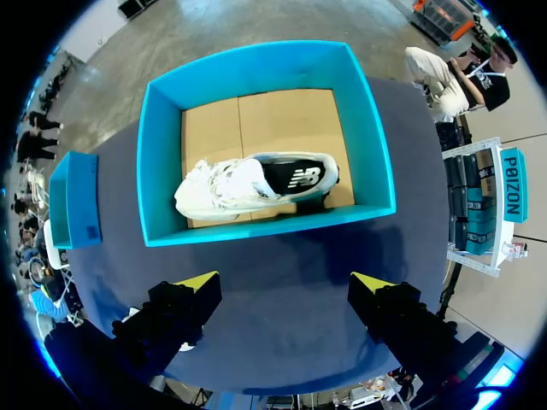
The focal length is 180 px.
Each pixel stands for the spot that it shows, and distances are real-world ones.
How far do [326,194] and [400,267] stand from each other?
0.265 metres

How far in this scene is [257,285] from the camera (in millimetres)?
359

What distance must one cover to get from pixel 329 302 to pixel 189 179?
0.380 meters

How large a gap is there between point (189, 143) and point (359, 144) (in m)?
0.348

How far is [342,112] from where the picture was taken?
0.318m

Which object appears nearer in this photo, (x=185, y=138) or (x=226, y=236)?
(x=226, y=236)

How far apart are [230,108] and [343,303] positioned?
1.665 feet

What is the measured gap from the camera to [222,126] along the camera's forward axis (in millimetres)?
338

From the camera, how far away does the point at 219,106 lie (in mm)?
334

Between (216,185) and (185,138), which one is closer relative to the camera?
(216,185)

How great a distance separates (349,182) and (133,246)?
566 mm

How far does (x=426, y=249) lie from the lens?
0.359 metres

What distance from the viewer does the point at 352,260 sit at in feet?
1.172

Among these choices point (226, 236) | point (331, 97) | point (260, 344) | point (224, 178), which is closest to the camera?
point (226, 236)

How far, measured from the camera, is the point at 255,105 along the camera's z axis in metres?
0.336

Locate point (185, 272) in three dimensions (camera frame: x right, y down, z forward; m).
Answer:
(-0.236, 0.146, 0.357)

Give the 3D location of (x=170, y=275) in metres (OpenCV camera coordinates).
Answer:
(-0.285, 0.162, 0.358)

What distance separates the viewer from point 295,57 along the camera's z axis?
9.22 inches

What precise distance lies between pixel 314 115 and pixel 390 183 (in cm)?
22.1

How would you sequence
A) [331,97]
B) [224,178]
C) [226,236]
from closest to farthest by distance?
1. [226,236]
2. [224,178]
3. [331,97]

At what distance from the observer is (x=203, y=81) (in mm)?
256

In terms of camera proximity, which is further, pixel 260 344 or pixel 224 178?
pixel 260 344

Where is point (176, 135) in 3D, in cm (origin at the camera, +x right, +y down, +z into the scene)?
(-24.1, -16.5, 31.9)
